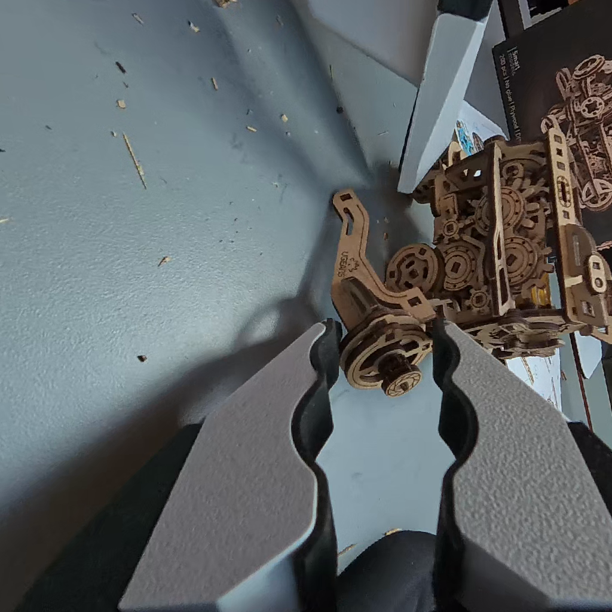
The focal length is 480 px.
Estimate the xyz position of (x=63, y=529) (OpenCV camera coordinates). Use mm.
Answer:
(-47, 45, 101)

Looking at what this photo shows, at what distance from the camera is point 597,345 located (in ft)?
1.912

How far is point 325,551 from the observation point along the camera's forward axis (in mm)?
73

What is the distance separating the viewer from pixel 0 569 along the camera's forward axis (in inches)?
3.62

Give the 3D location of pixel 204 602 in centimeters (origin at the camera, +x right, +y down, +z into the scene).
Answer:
(-1.3, 3.9, 6.2)

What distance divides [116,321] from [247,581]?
0.243 ft

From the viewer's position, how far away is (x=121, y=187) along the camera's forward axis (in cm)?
13.1

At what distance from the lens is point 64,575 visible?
0.070m

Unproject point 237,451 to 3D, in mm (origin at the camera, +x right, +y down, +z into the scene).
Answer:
(-12, 27, 89)

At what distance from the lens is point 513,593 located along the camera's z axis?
0.057 meters

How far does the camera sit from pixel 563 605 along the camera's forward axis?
0.174 feet

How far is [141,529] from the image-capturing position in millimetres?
75

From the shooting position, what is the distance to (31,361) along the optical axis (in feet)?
0.348
